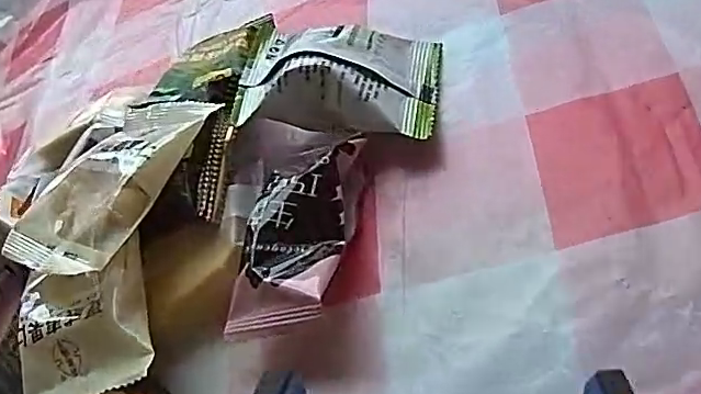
Input: Range to the green packet located at [340, 75], in centimetres?
Output: 22.9 centimetres.
Input: How long is the green packet located at [340, 75] from one end to the other, in centimetres?
Output: 7.5 centimetres.
